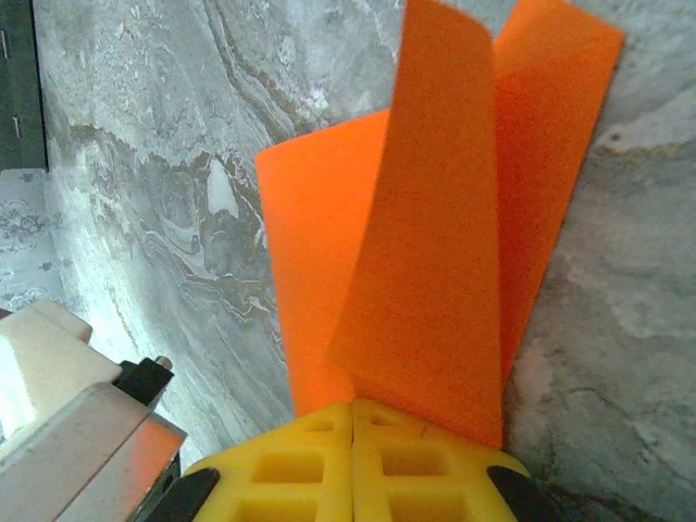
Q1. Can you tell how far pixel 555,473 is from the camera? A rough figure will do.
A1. Relative to the camera, pixel 555,473 sits at a depth of 6 centimeters.

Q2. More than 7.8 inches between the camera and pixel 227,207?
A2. nope

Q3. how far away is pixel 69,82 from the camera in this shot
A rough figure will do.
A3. The z-distance from the camera to pixel 69,82 is 28 centimeters.

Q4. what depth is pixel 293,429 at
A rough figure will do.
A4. In camera coordinates, pixel 293,429 has a depth of 8 centimeters.

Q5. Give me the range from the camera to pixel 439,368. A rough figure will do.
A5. Pixel 439,368 has a depth from the camera of 7 centimeters.

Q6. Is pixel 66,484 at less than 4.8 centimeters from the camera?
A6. nope

